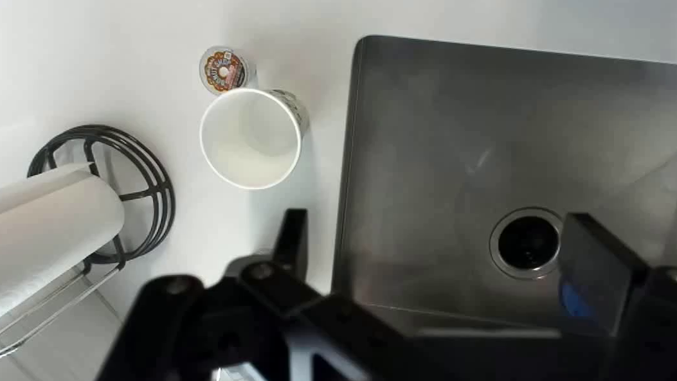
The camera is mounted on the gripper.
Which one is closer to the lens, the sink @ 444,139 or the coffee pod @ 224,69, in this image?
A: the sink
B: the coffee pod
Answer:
B: the coffee pod
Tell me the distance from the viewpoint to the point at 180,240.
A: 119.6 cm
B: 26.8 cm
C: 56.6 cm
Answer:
C: 56.6 cm
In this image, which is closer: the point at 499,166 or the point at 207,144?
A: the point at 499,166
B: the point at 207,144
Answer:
B: the point at 207,144
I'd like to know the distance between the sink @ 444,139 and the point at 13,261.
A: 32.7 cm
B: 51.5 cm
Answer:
B: 51.5 cm
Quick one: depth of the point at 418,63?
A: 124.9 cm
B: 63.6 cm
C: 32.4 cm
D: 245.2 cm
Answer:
B: 63.6 cm
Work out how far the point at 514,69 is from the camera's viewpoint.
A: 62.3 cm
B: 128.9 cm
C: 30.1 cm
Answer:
A: 62.3 cm
